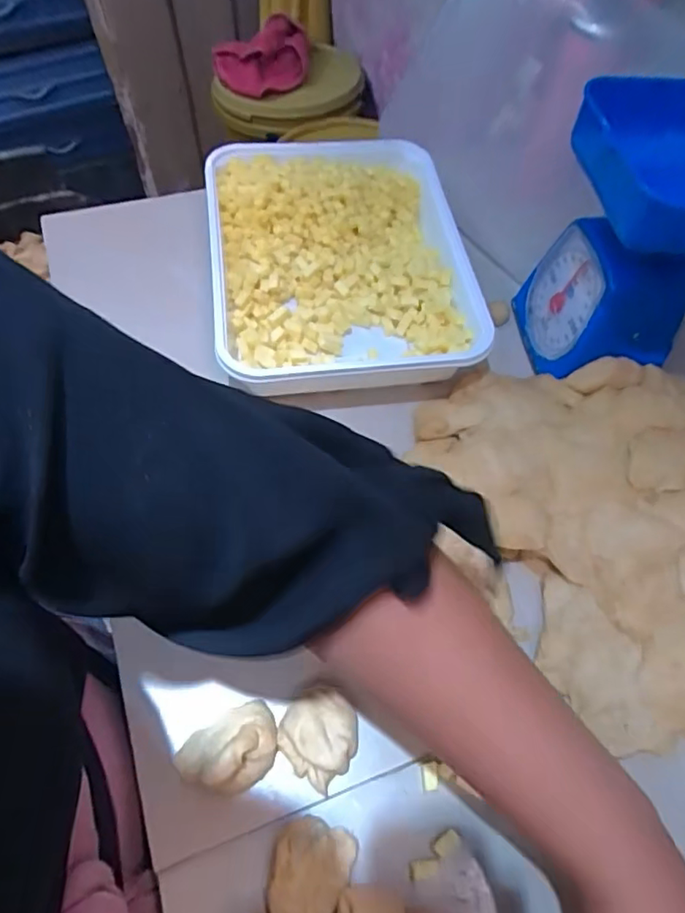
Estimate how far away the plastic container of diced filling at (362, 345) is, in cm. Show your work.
Edge pixels: (213, 306), (488, 308)
True size ≈ 26.3 cm
Apparent size = √((488 − 213)² + (308 − 306)²) = 275 px
Focal length ≈ 570 px
Depth = focal length × true size ÷ apparent size = 570 × 26.3 ÷ 275 = 54.5 cm
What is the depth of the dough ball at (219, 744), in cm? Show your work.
Edge pixels: (183, 777), (274, 719)
True size ≈ 6.6 cm
Apparent size = √((274 − 183)² + (777 − 719)²) = 108 px
Depth = focal length × true size ÷ apparent size = 570 × 6.6 ÷ 108 = 34.8 cm
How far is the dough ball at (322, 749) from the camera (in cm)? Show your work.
Edge pixels: (324, 689), (324, 796)
True size ≈ 6.7 cm
Apparent size = 796 − 689 = 107 px
Depth = focal length × true size ÷ apparent size = 570 × 6.7 ÷ 107 = 35.7 cm
